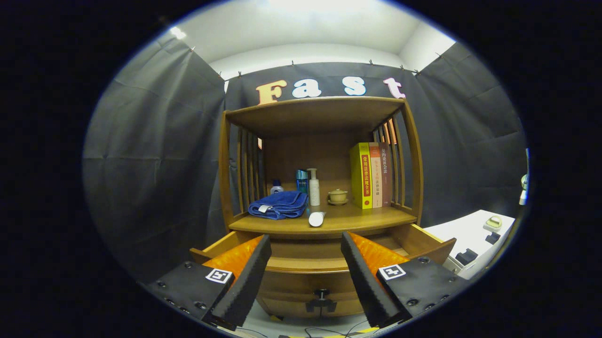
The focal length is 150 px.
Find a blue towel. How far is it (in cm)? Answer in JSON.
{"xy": [287, 202], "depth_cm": 51.9}
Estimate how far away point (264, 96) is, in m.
1.202
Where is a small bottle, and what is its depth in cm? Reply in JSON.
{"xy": [276, 186], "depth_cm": 75.1}
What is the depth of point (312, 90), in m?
1.171
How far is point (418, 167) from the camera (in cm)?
35.5
